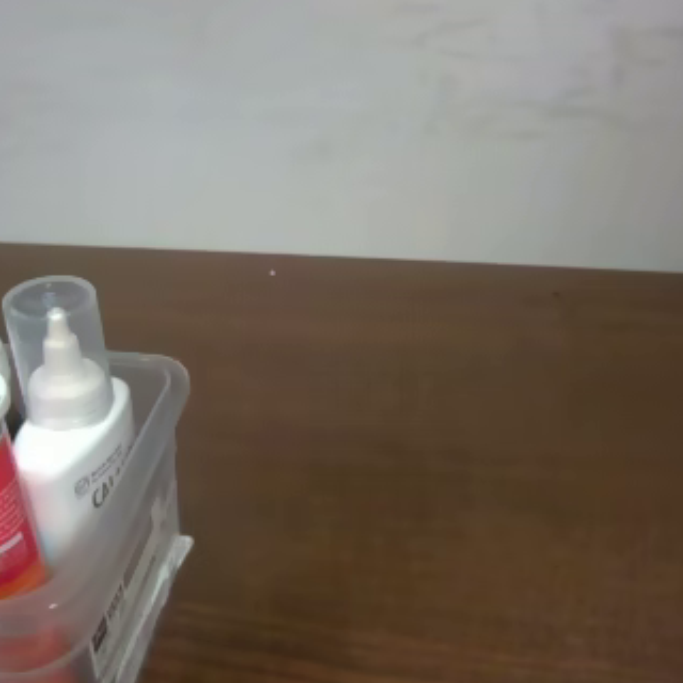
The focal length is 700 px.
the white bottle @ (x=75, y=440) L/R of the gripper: left
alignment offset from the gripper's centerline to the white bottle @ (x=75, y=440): left by 0.079m; down by 0.061m
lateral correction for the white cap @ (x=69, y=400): left
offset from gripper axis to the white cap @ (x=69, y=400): left by 0.081m; down by 0.048m
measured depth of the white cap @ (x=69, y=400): 0.237m
